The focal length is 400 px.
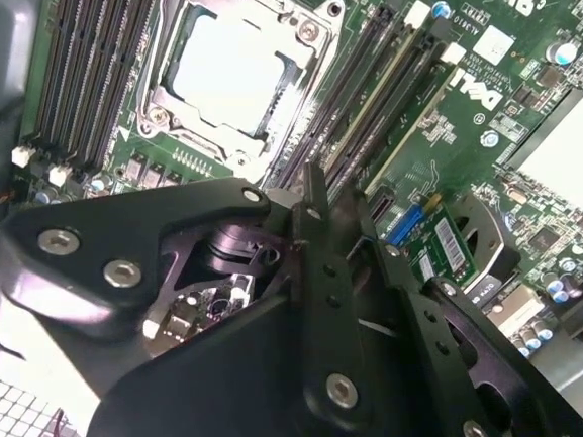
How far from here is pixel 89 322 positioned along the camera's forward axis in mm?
67

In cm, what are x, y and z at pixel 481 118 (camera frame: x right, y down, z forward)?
(8.8, -4.7, 18.3)

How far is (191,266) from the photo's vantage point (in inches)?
4.12

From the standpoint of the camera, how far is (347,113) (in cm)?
18.8

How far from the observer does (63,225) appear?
74 mm

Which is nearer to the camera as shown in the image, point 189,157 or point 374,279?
point 374,279

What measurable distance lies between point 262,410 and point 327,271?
40 mm

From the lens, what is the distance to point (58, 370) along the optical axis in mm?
67

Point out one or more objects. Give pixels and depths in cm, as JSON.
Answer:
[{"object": "memory stick", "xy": [366, 138], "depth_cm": 19.2}, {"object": "processor socket", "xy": [232, 73], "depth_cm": 18.1}]

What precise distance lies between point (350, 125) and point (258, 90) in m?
0.05

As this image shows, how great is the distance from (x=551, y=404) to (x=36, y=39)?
0.24 meters

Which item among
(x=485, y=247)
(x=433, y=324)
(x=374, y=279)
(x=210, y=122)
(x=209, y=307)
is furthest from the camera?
(x=209, y=307)

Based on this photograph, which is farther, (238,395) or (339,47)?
(339,47)

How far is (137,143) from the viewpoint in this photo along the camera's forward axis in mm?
212

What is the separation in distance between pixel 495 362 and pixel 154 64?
18.1 cm

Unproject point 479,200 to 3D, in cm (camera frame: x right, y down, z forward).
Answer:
(8.0, -0.8, 16.7)

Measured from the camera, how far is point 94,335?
68 millimetres

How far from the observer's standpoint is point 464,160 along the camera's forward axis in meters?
0.19
